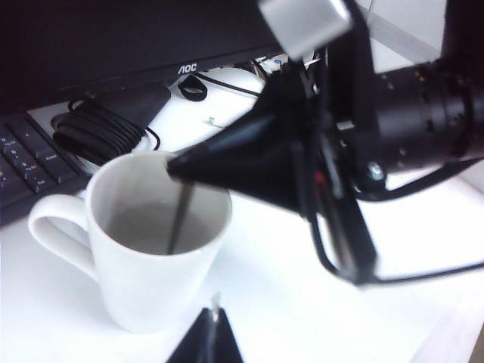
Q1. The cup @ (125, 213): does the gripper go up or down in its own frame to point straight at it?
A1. down

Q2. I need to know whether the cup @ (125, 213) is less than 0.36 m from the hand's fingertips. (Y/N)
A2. Y

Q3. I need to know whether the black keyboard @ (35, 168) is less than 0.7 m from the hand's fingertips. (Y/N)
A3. Y

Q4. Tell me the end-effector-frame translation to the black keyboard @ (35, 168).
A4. 0.178 m to the left, 0.056 m down, 0.202 m forward

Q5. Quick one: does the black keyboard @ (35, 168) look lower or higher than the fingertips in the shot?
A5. higher

